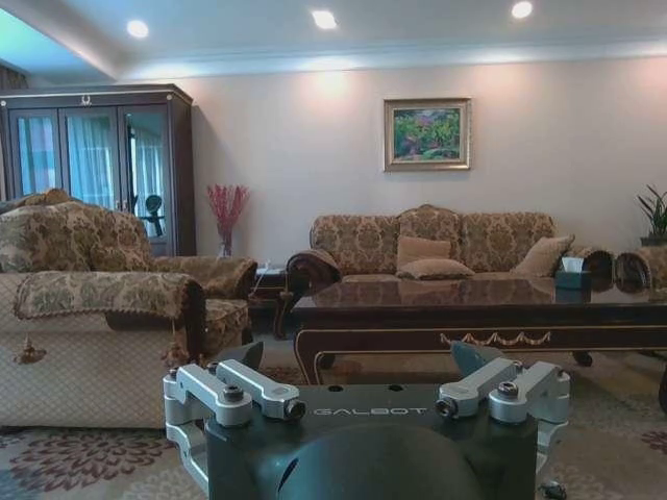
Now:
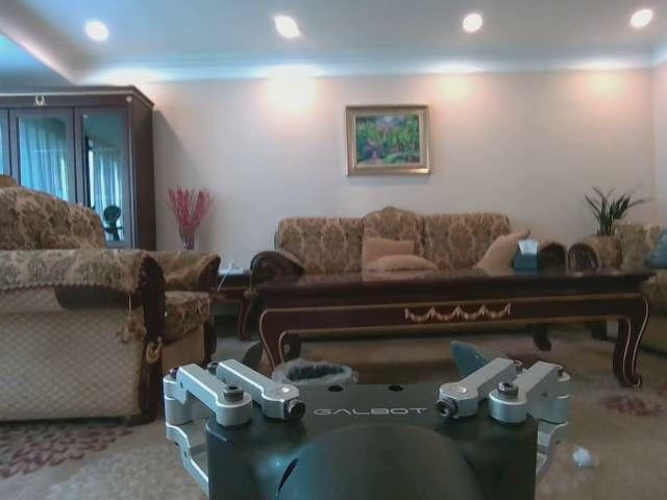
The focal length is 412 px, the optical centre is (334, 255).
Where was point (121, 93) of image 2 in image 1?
[161, 91]
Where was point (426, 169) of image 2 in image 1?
[466, 165]
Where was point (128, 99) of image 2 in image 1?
[168, 97]
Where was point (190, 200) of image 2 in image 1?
[227, 197]
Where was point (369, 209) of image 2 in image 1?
[405, 207]
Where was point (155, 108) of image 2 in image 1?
[194, 104]
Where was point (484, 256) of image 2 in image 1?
[524, 259]
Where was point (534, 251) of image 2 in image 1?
[578, 270]
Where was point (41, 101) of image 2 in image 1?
[87, 101]
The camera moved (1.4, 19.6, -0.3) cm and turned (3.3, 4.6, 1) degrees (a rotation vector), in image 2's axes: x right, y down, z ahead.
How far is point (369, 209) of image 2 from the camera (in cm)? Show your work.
In image 1: (405, 207)
Lens distortion: small
With the camera's turn undone = (405, 207) rotated by (-3.3, -4.6, -1) degrees = (370, 230)
Disparity in y = 230 - 209 = 21 px
Pixels from centre = 230 - 255 = -25 px
Depth = (focal length × move down - pixels from centre × move ahead) / disparity = (412 × 19.6 - (-25) × (-0.3)) / 21 = (8075.2 - 7.5) / 21 = 8067.7 / 21 = 384.2 cm
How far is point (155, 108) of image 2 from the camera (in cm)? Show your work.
In image 1: (194, 104)
Lens distortion: small
With the camera's turn undone = (194, 104) rotated by (-3.3, -4.6, -1) degrees = (157, 129)
Disparity in y = 129 - 108 = 21 px
Pixels from centre = 129 - 255 = -126 px
Depth = (focal length × move down - pixels from centre × move ahead) / disparity = (412 × 19.6 - (-126) × (-0.3)) / 21 = (8075.2 - 37.8) / 21 = 8037.4 / 21 = 382.7 cm
